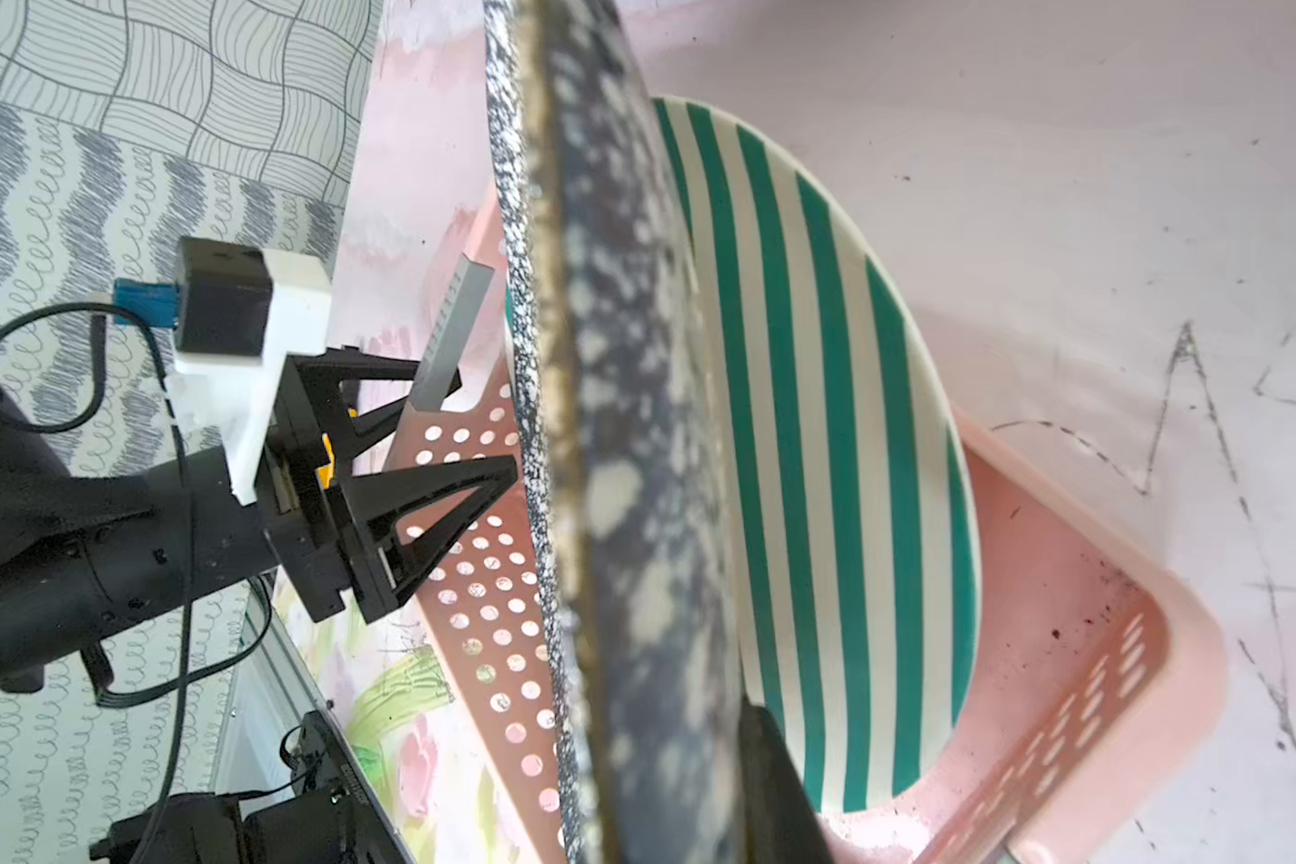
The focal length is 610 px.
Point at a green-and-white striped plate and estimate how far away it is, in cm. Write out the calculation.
Location: (857, 565)
Edge pixels: (790, 156), (890, 797)
Apparent size = √((890 - 790)² + (797 - 156)²) = 649 px
Physical size ≈ 17.9 cm
Distance = focal length · physical size / apparent size = 610 · 17.9 / 649 = 16.8 cm
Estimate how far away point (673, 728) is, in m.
0.056
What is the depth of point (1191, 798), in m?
0.176
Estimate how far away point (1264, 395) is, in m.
0.173
